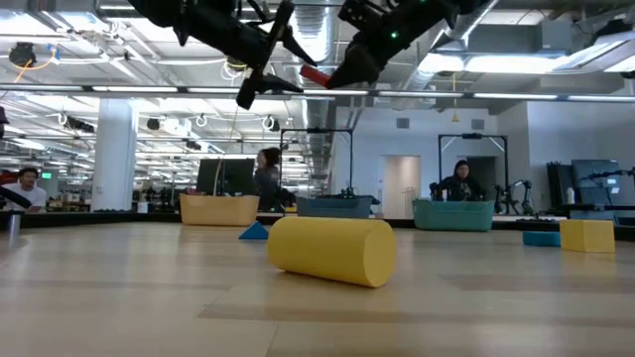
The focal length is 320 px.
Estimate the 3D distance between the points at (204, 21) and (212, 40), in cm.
2.8
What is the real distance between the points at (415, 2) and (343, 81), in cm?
15.0
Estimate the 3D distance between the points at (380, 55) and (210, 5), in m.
0.269
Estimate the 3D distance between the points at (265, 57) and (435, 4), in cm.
26.9
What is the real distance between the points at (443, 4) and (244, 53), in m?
0.299
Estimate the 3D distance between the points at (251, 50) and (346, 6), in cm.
15.9
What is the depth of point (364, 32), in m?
0.483
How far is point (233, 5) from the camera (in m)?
0.521
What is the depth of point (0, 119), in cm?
40.6
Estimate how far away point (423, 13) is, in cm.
45.6
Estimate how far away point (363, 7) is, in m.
0.455
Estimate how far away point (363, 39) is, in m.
0.488
